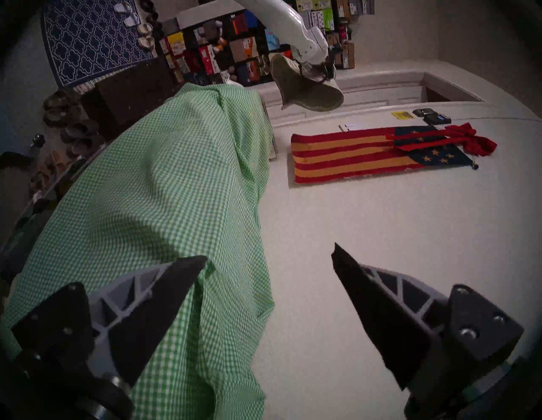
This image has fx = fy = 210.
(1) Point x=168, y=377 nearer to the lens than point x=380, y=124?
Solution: yes
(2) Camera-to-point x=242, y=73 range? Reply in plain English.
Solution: Depth: 198.2 centimetres.
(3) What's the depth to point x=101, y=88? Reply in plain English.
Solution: It's roughly 94.9 centimetres from the lens.
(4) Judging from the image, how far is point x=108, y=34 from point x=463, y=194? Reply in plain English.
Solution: roughly 224.4 centimetres
